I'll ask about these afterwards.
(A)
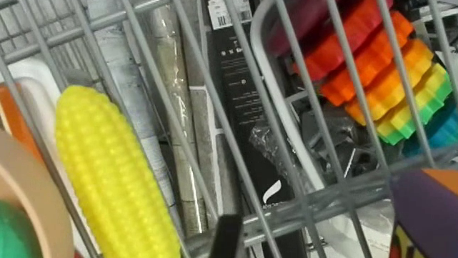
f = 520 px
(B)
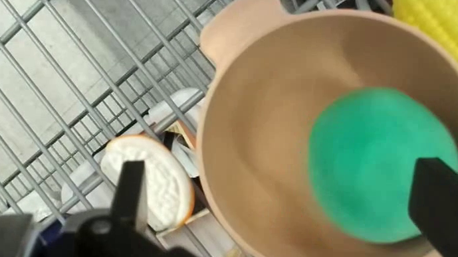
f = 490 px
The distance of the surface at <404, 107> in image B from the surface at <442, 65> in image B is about 22 mm.
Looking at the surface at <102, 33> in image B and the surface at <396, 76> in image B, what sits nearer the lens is the surface at <396, 76> in image B.
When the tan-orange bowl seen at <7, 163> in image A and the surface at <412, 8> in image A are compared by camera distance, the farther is the surface at <412, 8> in image A.
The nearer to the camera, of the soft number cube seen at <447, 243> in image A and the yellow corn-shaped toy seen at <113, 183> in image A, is the soft number cube.
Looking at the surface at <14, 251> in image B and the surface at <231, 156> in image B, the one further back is the surface at <231, 156> in image B.
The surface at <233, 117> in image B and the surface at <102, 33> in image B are 822 mm apart.
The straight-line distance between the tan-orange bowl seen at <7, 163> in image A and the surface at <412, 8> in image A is 545 mm.
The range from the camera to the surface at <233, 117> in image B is 242 mm.
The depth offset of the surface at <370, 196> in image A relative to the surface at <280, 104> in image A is -447 mm.
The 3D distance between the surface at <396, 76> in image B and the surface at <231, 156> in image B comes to 86 mm.
